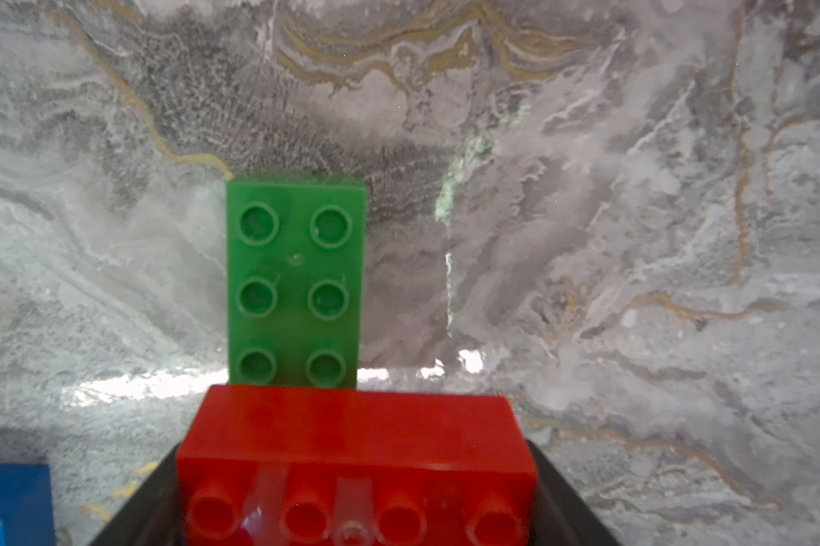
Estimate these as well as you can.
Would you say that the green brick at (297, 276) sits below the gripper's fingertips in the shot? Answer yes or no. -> No.
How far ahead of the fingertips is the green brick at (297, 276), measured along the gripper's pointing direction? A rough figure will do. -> Around 2 centimeters forward.
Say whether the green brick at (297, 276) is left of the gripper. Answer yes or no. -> yes
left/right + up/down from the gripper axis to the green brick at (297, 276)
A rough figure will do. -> Go 1 centimeter left and 3 centimeters up.
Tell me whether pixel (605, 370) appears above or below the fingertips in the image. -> In the image, pixel (605, 370) is above the fingertips.
